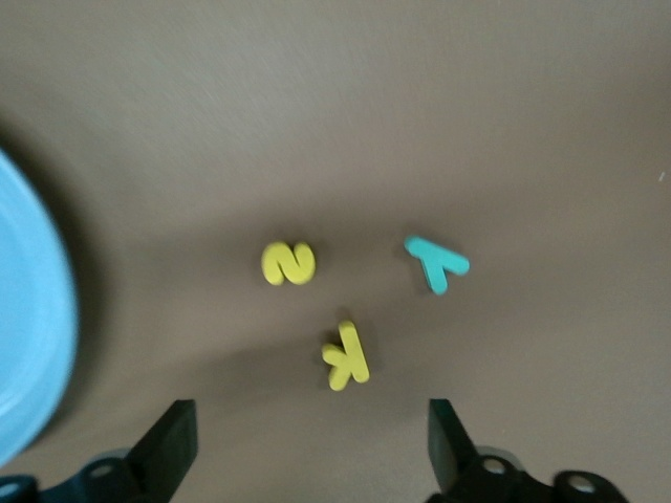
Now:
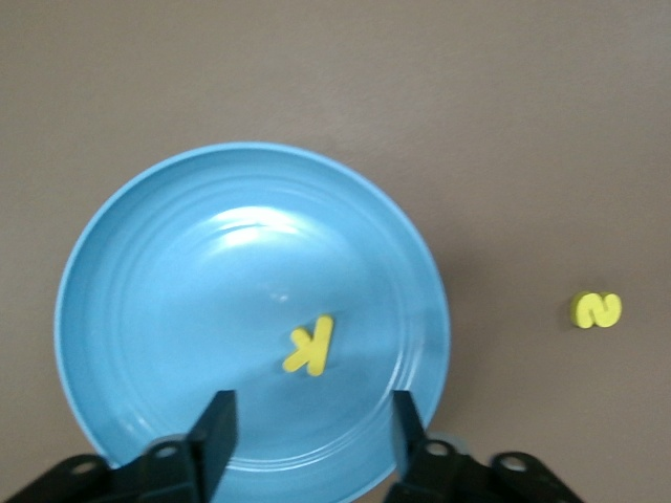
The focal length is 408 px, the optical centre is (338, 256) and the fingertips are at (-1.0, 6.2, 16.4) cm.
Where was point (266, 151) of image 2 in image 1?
out of view
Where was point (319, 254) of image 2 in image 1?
out of view
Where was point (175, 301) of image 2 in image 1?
out of view
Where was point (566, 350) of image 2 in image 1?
[261, 309]
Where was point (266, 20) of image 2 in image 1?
out of view
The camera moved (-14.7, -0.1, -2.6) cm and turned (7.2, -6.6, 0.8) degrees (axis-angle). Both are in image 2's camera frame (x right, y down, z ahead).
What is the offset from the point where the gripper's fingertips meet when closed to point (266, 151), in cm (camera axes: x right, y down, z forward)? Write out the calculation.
In image 1: out of view, so can't triangulate
Estimated depth ≈ 19.6 cm
Right of the camera = (x - centre x) * depth / focal length = (266 - 338) * 19.6 / 408 = -3.5 cm
Down from the camera = (y - centre y) * depth / focal length = (151 - 256) * 19.6 / 408 = -5.0 cm
Offset = (right, down, depth) - fingertips = (-3.5, -5.0, 19.6) - (-1.0, 6.2, 16.4) = (-2.5, -11.2, 3.2) cm
Between the fingers? no
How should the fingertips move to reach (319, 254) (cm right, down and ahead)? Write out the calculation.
In image 1: out of view, so can't triangulate
Estimated depth ≈ 21.8 cm
Right of the camera = (x - centre x) * depth / focal length = (319 - 338) * 21.8 / 408 = -1.0 cm
Down from the camera = (y - centre y) * depth / focal length = (254 - 256) * 21.8 / 408 = -0.1 cm
Offset = (right, down, depth) - fingertips = (-1.0, -0.1, 21.8) - (-1.0, 6.2, 16.4) = (0.0, -6.3, 5.4) cm
Between the fingers? no
